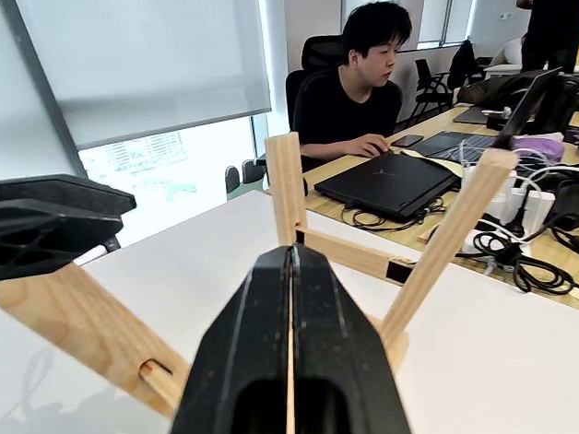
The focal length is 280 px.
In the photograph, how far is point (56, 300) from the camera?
13.0 cm

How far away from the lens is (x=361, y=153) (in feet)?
2.795

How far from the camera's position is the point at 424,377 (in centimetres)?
26.9

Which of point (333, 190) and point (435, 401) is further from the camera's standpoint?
point (333, 190)

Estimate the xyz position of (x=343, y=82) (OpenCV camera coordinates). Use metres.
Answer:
(0.186, -0.461, 0.998)

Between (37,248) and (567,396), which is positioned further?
(567,396)

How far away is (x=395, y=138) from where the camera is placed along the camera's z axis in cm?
91.1

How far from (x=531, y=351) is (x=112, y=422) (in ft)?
1.409

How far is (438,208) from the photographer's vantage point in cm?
53.9

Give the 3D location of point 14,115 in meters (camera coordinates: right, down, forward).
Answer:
(-1.025, -0.377, 1.058)

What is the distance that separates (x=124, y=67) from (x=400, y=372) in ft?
5.158

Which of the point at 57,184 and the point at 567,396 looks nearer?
the point at 57,184

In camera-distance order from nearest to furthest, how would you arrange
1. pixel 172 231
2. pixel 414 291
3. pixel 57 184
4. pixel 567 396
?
pixel 57 184
pixel 414 291
pixel 567 396
pixel 172 231

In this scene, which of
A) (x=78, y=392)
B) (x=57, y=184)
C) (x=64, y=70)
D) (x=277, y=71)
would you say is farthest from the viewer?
(x=277, y=71)

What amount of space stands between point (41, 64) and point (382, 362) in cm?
154.8

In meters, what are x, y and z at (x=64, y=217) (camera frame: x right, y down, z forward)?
(-0.078, 0.000, 0.098)

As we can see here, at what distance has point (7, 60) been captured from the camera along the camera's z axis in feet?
3.295

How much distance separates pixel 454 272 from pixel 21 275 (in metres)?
0.440

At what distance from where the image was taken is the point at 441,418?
238 millimetres

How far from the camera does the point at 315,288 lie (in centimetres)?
6.9

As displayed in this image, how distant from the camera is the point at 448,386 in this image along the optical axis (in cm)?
26.0

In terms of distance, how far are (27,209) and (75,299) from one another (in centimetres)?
6.4

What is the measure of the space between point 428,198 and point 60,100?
1.428 meters
